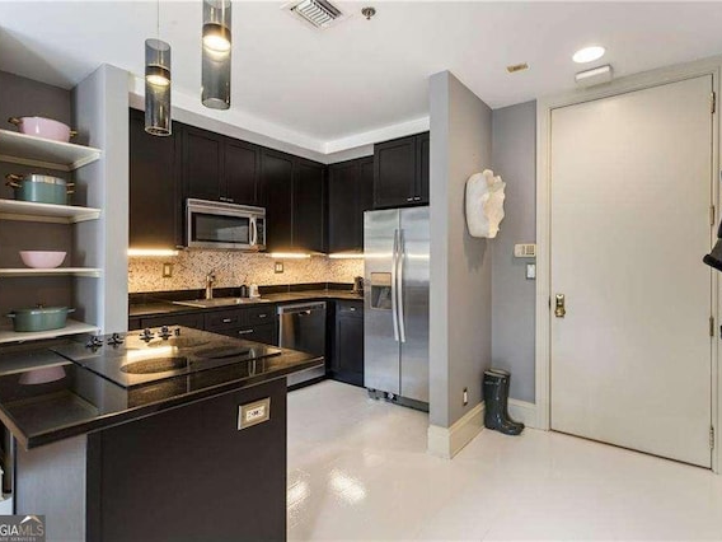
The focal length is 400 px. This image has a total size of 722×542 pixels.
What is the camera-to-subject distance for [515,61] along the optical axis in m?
2.51

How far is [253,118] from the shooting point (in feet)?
11.9

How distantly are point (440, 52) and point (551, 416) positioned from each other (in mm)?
2704

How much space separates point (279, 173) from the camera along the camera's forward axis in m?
4.19

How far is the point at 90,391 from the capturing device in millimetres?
1153

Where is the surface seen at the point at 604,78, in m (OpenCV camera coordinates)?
(1.61, -1.27, 2.60)

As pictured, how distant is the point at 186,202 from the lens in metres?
3.44

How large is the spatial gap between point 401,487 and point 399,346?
4.54 feet

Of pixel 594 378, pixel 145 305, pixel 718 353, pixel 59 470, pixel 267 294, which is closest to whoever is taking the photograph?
pixel 59 470

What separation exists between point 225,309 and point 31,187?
4.98 ft

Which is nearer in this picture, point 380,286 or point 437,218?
point 437,218

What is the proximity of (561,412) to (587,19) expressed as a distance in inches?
102

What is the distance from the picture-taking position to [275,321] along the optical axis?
382 centimetres

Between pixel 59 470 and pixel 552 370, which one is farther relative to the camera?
pixel 552 370

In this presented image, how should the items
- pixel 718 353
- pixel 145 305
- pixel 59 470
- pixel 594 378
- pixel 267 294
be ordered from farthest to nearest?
pixel 267 294, pixel 145 305, pixel 594 378, pixel 718 353, pixel 59 470

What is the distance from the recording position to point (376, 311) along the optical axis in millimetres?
3741

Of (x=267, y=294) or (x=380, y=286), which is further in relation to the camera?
(x=267, y=294)

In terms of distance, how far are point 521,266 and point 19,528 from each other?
318 cm

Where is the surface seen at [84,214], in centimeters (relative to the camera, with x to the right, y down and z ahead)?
(-190, -39, 280)

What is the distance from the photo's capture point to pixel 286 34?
227 cm

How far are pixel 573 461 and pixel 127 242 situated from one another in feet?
10.9

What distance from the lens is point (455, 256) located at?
2.76 m

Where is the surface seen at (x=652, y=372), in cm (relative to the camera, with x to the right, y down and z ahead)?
(195, 68, 263)
